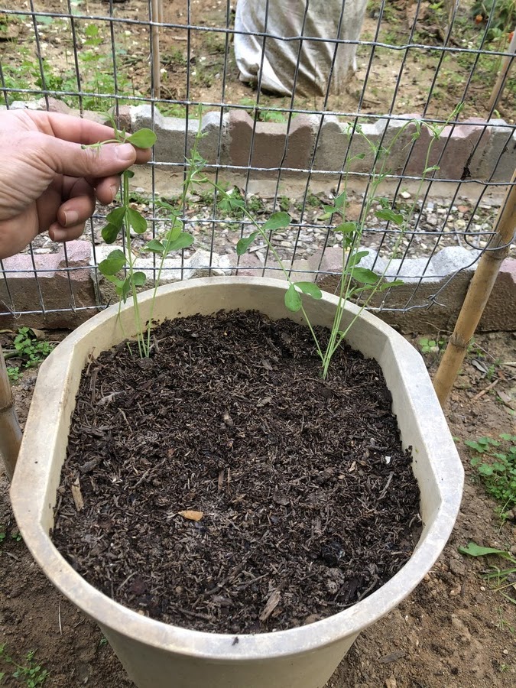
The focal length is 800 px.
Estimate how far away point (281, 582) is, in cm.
78.7
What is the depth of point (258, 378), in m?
0.986
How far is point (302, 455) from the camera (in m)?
0.905
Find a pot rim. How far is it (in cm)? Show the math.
Position in the image: (258, 640)
Endpoints: (26, 543), (454, 518)
Apparent size = √((454 − 26)² + (543 − 518)²) = 429 px
Physical size ≈ 38.0 cm
Distance = focal length × physical size ÷ apparent size = 800 × 38.0 ÷ 429 = 70.9 cm
